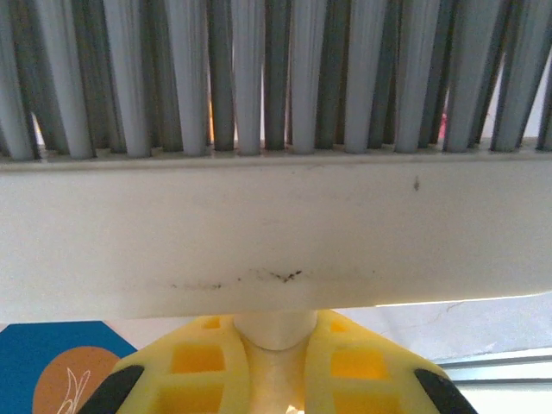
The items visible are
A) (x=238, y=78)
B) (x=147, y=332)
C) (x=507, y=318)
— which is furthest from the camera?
(x=147, y=332)

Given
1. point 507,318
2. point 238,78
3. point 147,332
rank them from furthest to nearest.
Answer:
point 147,332
point 507,318
point 238,78

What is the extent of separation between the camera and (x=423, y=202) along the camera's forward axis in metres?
0.063

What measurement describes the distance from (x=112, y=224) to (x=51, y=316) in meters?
0.025

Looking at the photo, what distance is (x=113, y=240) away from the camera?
63 mm

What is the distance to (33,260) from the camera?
0.209 feet

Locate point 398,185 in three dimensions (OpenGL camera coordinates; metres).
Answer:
(0.023, 0.004, -0.062)

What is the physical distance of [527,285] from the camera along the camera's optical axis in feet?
0.228

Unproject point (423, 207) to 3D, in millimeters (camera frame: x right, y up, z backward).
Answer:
(28, 0, -63)

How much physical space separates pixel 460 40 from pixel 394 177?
0.084 ft

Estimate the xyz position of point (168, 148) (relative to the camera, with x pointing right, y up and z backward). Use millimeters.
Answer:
(-20, 11, -65)

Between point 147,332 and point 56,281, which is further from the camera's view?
point 147,332

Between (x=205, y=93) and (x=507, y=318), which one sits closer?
(x=205, y=93)

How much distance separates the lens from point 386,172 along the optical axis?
6.1 cm

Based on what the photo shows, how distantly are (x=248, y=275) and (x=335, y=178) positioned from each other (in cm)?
2.5

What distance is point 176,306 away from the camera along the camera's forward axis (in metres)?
0.069

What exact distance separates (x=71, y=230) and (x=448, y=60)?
76mm

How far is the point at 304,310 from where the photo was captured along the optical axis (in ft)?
0.230

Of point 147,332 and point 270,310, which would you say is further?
point 147,332

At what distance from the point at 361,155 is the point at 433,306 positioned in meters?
0.316

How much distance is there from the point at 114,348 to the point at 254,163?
76.9 cm

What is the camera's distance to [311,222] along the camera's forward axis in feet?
0.207

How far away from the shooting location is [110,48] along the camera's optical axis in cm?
5.7
